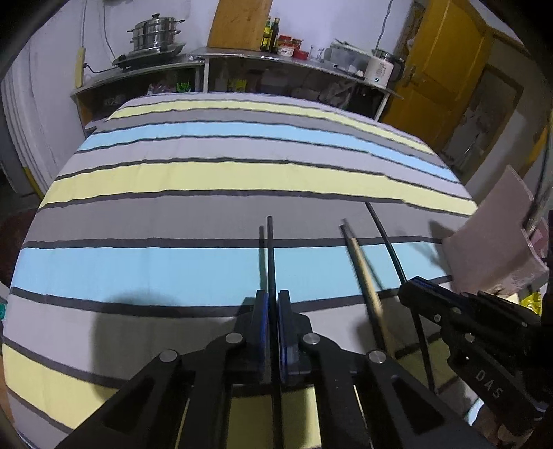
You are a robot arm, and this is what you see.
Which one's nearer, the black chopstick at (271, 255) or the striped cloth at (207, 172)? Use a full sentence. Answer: Between the black chopstick at (271, 255) and the striped cloth at (207, 172), the lens is nearest to the black chopstick.
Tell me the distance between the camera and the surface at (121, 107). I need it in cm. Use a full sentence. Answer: The surface at (121, 107) lies at roughly 27.3 cm from the camera.
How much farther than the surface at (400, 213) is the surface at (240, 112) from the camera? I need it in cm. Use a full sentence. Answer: Subtracting the depth of the surface at (400, 213) from that of the surface at (240, 112) gives 7.4 cm.
